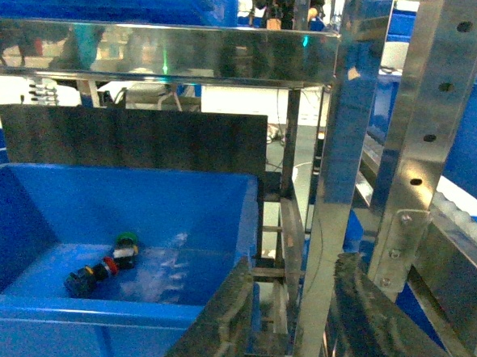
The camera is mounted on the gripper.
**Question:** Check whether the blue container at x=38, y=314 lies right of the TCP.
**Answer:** no

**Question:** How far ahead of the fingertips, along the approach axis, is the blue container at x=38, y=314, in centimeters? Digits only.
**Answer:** 10.7

